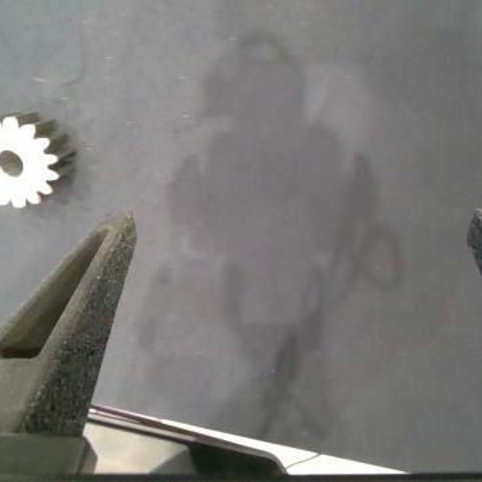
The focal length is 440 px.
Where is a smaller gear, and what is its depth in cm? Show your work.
Pixel: (19, 157)
Edge pixels: (18, 114), (18, 207)
Size in the image = 207 - 114 = 93 px
Physical size ≈ 5.2 cm
Distance from the camera = focal length * physical size / size in the image = 440 * 5.2 / 93 = 24.6 cm
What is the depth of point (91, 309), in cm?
9.3
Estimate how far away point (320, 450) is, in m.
0.365
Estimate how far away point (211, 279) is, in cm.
30.4
